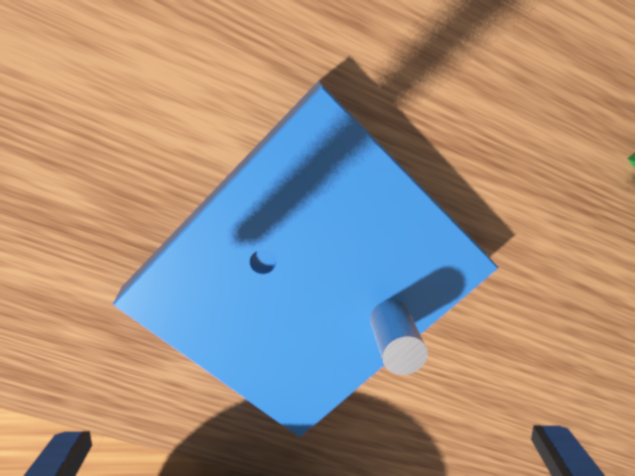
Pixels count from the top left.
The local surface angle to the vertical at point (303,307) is 90°.
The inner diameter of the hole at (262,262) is 0.008 metres.
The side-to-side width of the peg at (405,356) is 0.013 metres.
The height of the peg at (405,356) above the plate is 0.021 metres.
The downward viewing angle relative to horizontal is 67°.
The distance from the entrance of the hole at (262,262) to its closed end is 0.003 metres.
